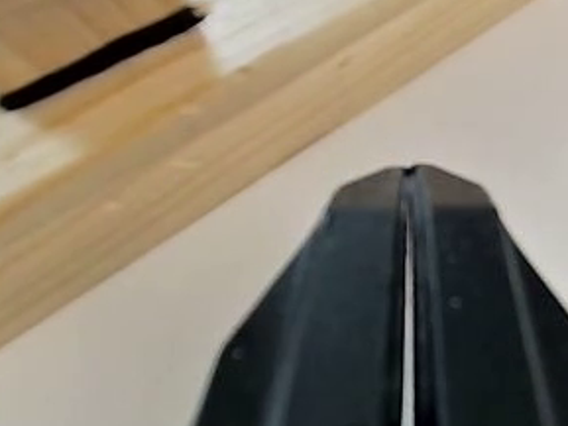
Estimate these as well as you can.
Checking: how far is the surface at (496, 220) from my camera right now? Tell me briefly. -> Approximately 74 mm.
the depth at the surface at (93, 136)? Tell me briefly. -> Maybe 110 mm.
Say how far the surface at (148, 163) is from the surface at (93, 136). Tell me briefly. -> Just about 10 mm.
